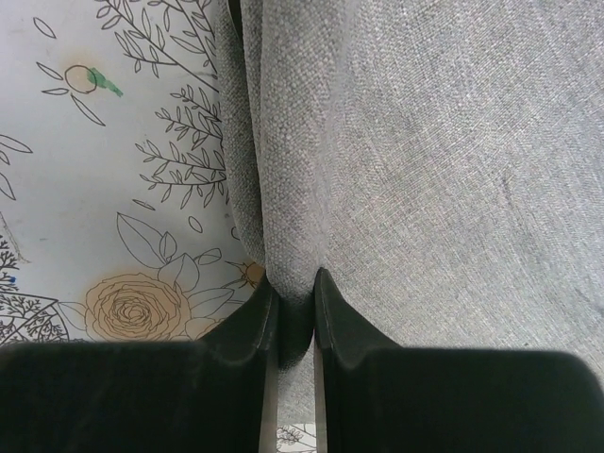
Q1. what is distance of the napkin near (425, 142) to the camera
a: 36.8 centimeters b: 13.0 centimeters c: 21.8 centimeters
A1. b

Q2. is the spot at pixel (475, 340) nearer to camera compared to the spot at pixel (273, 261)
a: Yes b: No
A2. b

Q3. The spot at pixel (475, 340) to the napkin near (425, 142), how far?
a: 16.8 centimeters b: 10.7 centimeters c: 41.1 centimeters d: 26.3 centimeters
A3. b

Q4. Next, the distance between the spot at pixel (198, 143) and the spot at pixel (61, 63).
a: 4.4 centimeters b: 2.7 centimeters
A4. a

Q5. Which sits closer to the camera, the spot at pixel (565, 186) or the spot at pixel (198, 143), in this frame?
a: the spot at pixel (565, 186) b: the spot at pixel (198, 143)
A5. b

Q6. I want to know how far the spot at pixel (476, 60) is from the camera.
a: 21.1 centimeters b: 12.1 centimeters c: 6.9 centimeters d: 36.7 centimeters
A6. b

